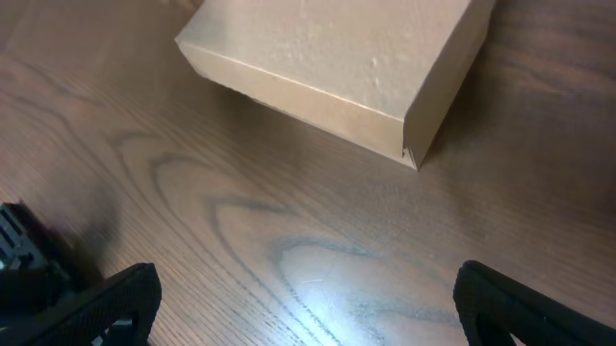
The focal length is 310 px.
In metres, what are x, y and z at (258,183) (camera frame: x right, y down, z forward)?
(-0.049, 0.012, 0.327)

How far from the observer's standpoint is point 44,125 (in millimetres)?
520

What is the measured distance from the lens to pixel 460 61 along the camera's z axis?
22.3 cm

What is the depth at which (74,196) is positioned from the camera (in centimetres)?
44.4

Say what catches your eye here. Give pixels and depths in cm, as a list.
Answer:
- container (336,58): 19.0 cm

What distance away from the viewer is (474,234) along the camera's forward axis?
240 mm

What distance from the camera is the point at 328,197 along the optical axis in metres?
0.294

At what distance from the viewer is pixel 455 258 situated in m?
0.241

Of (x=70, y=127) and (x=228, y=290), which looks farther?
(x=70, y=127)

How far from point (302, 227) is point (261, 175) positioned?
73 millimetres

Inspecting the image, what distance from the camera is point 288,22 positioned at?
0.702 feet

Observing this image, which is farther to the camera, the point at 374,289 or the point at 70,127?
the point at 70,127

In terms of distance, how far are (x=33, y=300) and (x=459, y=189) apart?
463 mm

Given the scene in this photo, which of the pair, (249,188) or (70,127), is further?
(70,127)

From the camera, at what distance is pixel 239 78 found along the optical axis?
23.7cm

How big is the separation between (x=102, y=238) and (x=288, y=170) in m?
0.273

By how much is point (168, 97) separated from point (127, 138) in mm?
84

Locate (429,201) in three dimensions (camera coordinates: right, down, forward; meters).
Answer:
(0.103, 0.025, 0.259)
